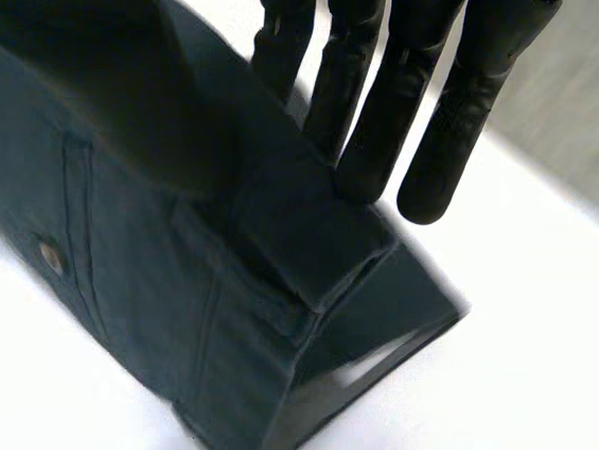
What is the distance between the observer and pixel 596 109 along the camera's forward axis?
590mm

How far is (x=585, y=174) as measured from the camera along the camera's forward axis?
623 millimetres

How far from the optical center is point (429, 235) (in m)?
0.47

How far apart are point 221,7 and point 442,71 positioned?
1.301 ft

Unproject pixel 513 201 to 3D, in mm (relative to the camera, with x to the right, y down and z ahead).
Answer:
(291, -33, 570)

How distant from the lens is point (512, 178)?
0.61 meters

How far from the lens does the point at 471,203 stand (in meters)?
0.54

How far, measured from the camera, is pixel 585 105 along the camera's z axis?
1.956ft

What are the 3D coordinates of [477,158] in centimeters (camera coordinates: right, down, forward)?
(26.1, -9.7, 61.2)

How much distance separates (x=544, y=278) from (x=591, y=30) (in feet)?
1.18

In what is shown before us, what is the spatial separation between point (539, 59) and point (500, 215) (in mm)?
270

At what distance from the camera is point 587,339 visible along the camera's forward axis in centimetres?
44.0

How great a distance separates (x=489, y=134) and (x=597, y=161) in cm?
15.4

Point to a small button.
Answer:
(53, 256)

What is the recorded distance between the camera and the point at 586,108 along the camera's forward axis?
23.50 inches
